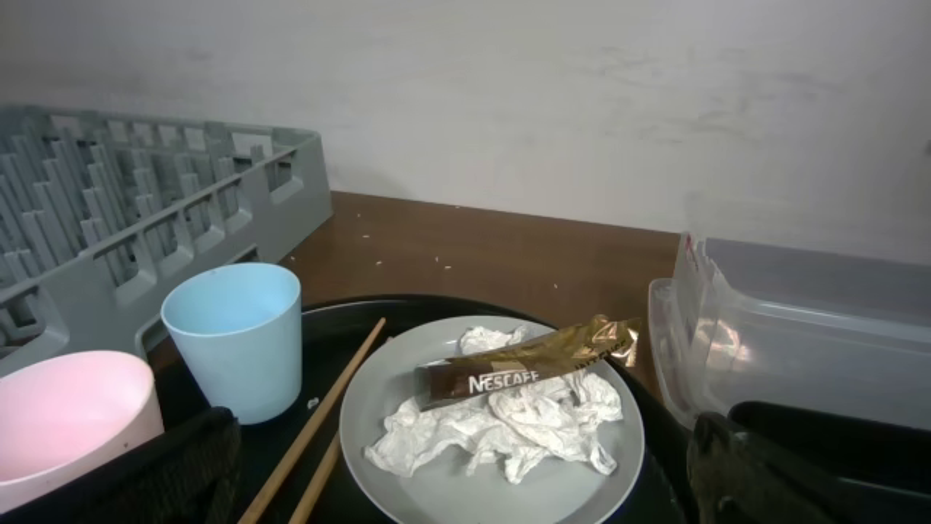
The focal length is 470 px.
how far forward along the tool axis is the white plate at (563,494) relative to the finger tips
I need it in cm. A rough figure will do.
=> around 12 centimeters
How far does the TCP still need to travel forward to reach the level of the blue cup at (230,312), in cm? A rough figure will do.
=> around 20 centimeters
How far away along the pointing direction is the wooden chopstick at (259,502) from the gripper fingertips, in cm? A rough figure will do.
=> around 10 centimeters
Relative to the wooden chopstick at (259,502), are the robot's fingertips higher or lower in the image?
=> higher
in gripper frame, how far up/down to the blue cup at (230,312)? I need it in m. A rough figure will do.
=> down by 0.09 meters
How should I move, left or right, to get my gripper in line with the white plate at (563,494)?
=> right
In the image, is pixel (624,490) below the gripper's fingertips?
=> yes
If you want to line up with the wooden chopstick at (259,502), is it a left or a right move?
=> left
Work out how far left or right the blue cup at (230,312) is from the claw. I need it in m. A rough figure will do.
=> left by 0.16 meters
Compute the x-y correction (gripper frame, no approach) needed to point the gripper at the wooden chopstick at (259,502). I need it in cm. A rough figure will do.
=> left by 11 centimeters, then down by 15 centimeters
